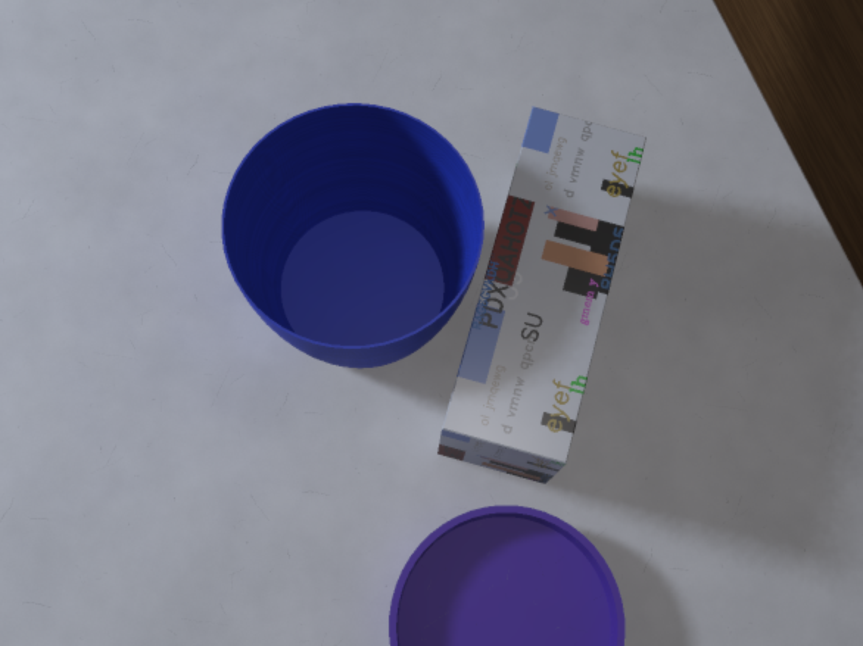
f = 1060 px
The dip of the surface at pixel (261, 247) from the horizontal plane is 80°.
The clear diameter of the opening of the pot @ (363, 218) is 5.3 in.
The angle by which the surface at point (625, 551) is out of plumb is 90°.
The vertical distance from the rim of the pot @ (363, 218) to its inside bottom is 4.5 in.
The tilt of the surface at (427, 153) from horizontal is 85°.
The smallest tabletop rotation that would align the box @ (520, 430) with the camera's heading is 11°.
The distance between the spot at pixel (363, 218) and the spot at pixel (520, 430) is 7.7 in.
